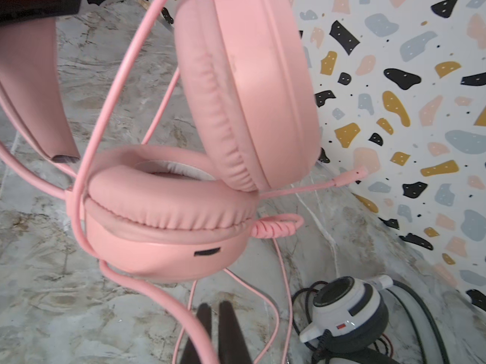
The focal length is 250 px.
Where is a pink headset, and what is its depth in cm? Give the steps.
Position in the image: (165, 204)
Edge pixels: (71, 218), (294, 21)
Apparent size = sqrt((294 - 71)^2 + (218 - 21)^2) = 298 px
Real size ≈ 15.3 cm
Depth = focal length * real size / apparent size = 250 * 15.3 / 298 = 12.8 cm
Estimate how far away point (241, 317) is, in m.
0.359
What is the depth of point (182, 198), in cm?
13.5
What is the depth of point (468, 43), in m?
0.327
